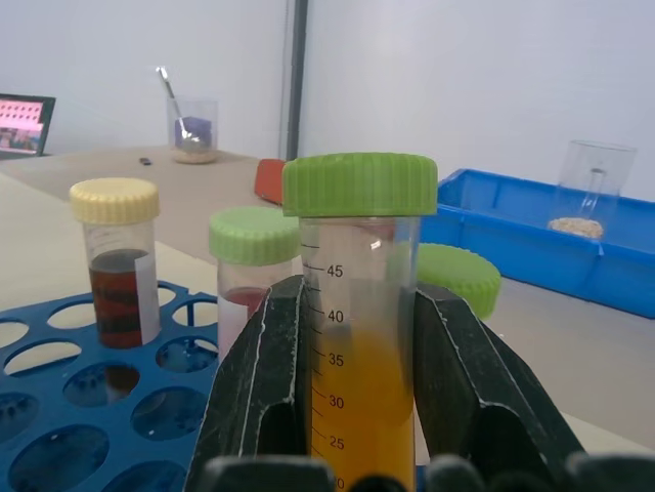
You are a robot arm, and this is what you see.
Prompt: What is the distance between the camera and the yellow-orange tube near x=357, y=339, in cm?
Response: 8 centimeters

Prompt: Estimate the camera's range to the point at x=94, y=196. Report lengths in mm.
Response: 163 millimeters

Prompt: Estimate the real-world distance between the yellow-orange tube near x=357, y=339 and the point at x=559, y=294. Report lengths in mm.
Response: 351 millimeters

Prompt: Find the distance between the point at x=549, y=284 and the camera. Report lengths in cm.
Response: 37 centimeters

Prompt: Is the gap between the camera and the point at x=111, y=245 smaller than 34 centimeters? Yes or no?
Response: yes

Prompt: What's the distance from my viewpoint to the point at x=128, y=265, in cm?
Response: 17 centimeters

